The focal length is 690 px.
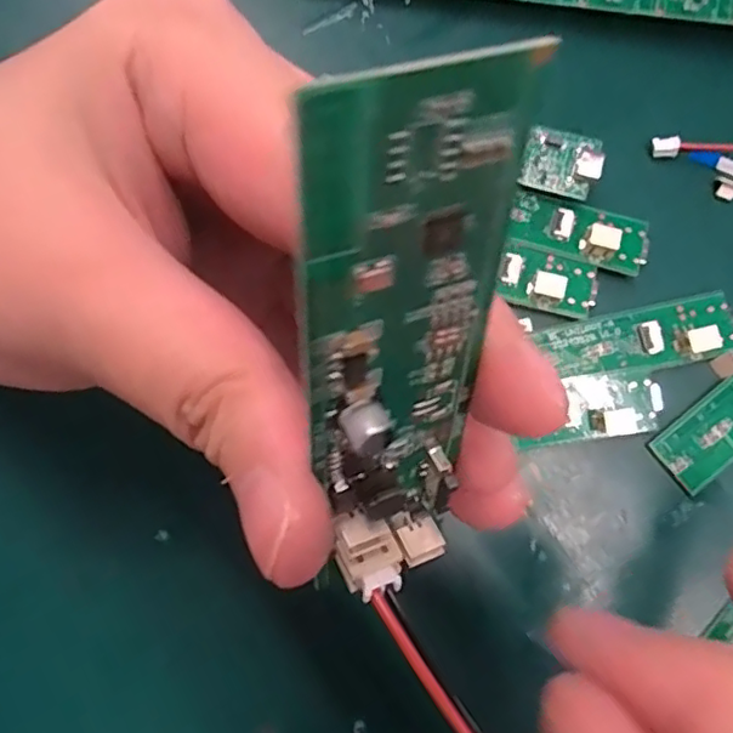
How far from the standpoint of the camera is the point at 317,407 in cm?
7.6

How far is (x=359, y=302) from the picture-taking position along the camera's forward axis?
0.217ft

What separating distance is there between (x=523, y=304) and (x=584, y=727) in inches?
5.09

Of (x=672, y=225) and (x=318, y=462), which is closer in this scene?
(x=318, y=462)

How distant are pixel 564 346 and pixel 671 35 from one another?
97 millimetres

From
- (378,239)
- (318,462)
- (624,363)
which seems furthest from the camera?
(624,363)

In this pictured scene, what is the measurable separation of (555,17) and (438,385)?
167mm

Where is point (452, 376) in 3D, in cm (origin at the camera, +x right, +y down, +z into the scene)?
(1.0, 0.1, 8.3)

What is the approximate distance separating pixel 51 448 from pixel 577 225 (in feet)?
0.53

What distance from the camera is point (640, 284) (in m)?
0.20

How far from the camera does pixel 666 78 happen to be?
20.2 cm

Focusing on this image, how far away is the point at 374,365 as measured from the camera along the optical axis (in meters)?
0.07

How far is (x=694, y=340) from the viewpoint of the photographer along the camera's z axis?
0.598ft

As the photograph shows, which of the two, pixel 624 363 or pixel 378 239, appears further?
pixel 624 363

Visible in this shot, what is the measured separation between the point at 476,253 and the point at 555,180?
139 mm

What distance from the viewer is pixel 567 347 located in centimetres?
19.0

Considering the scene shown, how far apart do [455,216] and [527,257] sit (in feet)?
0.45

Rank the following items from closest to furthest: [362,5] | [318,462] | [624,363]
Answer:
[318,462], [624,363], [362,5]

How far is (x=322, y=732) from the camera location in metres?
0.20

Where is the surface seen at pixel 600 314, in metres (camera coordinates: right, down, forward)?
(0.065, -0.014, 0.192)

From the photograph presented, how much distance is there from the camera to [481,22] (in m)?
0.21

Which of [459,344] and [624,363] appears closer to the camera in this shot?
[459,344]

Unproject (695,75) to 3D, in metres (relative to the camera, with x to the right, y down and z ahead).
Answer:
(0.096, -0.085, 0.202)
